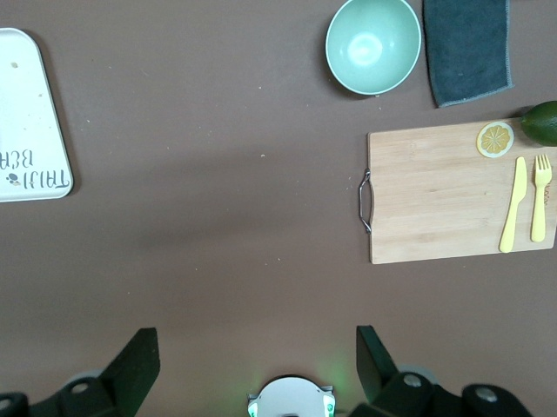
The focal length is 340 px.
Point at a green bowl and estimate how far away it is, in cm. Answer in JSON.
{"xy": [374, 35], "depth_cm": 49.7}
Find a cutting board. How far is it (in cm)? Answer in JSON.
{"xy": [441, 195], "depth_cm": 57.3}
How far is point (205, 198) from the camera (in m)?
0.587
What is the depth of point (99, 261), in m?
0.624
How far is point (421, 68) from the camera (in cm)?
52.3
